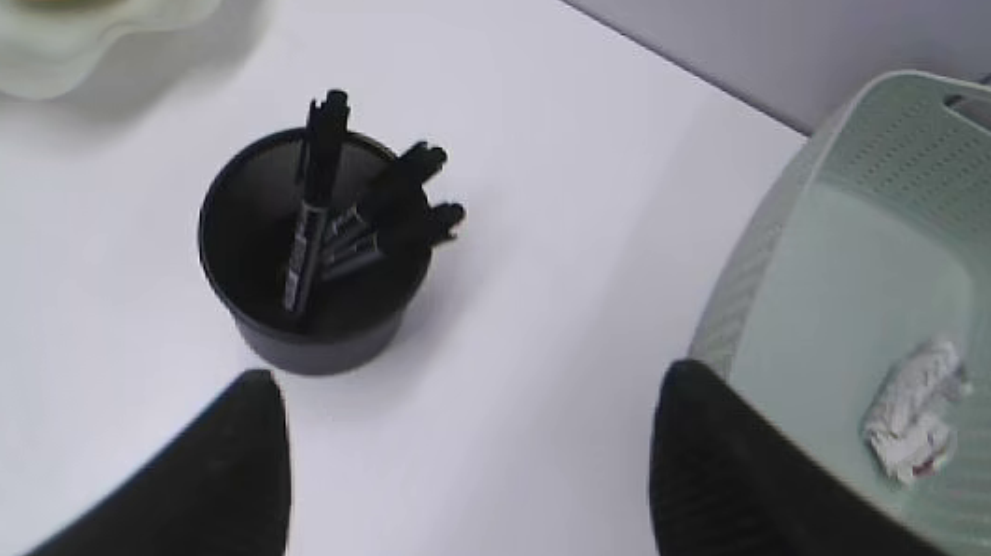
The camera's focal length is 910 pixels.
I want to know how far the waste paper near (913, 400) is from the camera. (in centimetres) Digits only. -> 43.2
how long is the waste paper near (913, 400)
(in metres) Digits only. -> 0.070
